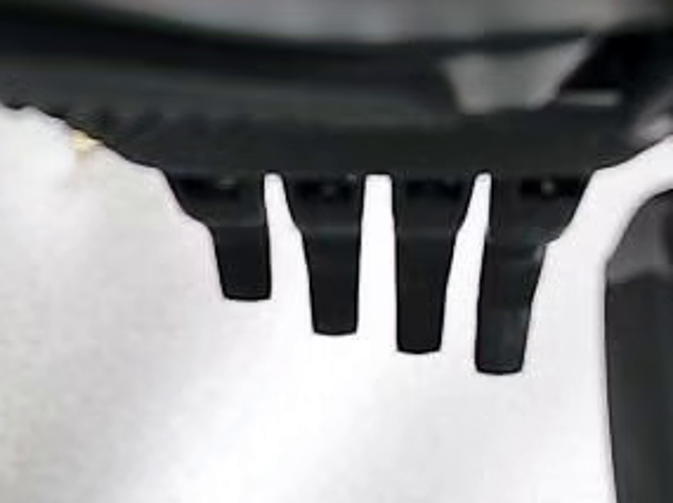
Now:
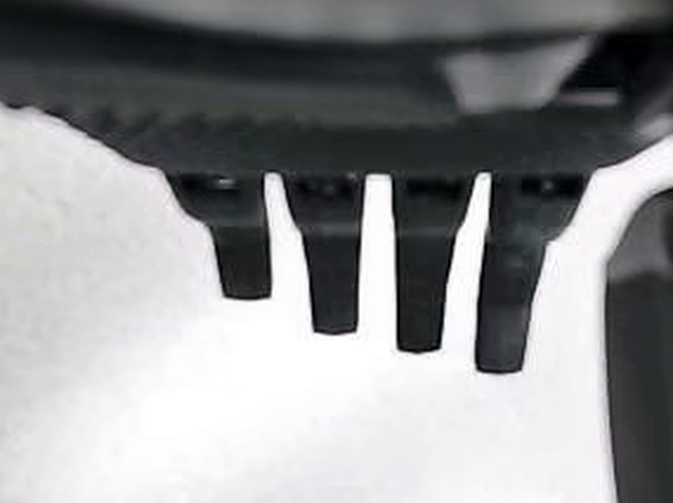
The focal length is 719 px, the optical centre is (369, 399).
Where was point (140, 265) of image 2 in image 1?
[115, 364]
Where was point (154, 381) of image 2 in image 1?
[168, 456]
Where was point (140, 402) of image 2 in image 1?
[163, 479]
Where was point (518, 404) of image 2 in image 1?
hidden
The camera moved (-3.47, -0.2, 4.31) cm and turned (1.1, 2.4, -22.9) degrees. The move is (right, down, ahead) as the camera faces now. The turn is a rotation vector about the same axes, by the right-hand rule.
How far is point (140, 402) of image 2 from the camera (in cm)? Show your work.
Match in image 1: (163, 479)
Lens distortion: small
Without the rotation = (163, 479) rotated by (-1.1, -2.4, 22.9) degrees = (113, 400)
Disparity in x = 113 - 140 = -27 px
Pixels from centre = 113 - 369 = -256 px
Depth = (focal length * move right - pixels from centre * move ahead) / disparity = (719 * (-3.47) - (-256) * 4.31) / (-27) = (-2494.93 - (-1103.36)) / (-27) = -1391.57 / (-27) = 51.5 cm
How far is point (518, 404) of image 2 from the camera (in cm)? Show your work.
Match in image 1: hidden, so can't triangulate
Depth ~ 67.6 cm
